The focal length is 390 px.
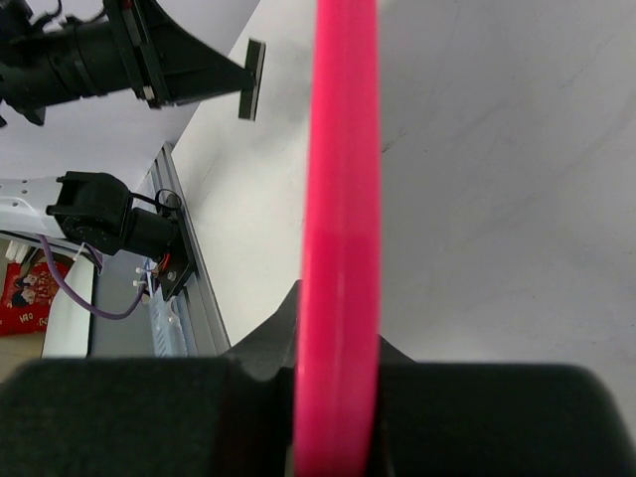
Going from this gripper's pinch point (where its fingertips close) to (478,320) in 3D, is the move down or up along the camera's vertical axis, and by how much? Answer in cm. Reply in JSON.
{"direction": "down", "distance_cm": 2.5}

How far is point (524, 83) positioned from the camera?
0.241 metres

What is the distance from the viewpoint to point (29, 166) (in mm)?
712

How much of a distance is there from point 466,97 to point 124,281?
62.9 centimetres

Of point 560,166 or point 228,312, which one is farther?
point 228,312

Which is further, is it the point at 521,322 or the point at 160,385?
the point at 521,322

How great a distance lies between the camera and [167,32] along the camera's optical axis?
31.8 centimetres

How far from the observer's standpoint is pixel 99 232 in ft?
1.524

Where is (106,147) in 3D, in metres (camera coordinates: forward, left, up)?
(0.745, 0.411, 0.187)

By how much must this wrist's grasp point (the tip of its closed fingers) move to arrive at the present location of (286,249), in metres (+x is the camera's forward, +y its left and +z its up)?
(0.215, 0.029, 0.012)

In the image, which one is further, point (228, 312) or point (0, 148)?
point (0, 148)

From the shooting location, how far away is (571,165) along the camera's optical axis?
0.204m

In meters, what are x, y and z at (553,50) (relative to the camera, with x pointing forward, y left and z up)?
(0.234, -0.143, 0.118)

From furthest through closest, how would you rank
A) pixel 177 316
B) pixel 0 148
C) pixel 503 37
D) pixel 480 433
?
1. pixel 0 148
2. pixel 177 316
3. pixel 503 37
4. pixel 480 433

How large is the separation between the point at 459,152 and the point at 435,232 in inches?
2.24

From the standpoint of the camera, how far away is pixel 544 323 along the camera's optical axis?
0.190 m

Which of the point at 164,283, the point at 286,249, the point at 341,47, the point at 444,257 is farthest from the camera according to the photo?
the point at 164,283

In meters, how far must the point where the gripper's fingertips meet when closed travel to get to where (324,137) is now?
0.096

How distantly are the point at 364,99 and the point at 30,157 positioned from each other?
84.9 cm

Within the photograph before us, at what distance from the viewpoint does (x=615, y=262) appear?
0.177 m

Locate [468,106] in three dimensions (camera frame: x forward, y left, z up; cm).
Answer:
(26.6, -10.3, 9.5)

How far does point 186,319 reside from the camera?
46.3 cm

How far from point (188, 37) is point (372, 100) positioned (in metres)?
0.324

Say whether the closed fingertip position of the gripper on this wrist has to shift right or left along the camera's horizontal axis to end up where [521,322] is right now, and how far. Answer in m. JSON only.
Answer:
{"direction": "right", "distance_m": 0.105}

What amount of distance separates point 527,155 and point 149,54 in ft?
0.958

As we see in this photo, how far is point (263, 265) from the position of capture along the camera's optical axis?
38.4cm

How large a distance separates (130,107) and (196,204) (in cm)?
30.5
